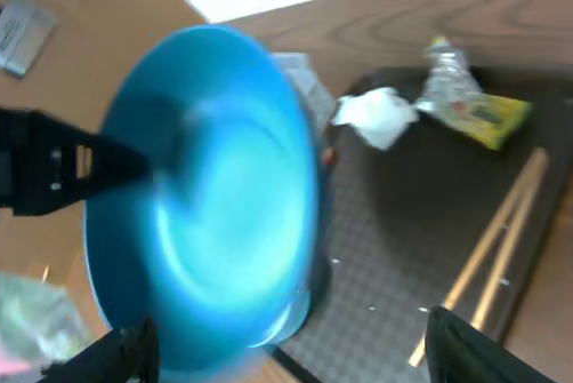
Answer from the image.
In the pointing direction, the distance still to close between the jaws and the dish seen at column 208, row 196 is 16.3cm.
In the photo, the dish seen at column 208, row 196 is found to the left of the gripper.
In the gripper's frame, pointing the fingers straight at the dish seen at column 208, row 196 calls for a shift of 6.1cm left and 3.0cm down.
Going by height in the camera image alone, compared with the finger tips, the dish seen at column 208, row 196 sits higher.
